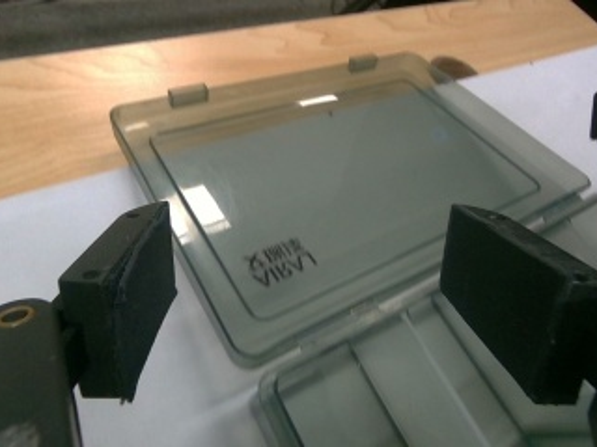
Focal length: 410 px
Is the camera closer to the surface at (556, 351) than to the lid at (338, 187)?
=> Yep
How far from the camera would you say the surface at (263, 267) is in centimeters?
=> The surface at (263, 267) appears at a camera distance of 15.4cm.
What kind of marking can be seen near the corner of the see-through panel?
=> There is dark printed lettering that appears mirrored or upside down.
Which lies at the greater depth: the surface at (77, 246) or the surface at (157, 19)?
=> Between the surface at (157, 19) and the surface at (77, 246), the one that lies farther from the camera is the surface at (157, 19).
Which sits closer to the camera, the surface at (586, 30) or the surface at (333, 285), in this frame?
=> Measured from the camera, the closer of the surface at (586, 30) and the surface at (333, 285) is the surface at (333, 285).
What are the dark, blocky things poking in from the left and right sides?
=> the gripper's fingers
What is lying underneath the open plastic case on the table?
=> A white sheet, possibly paper, lies under the case on top of the wooden table.
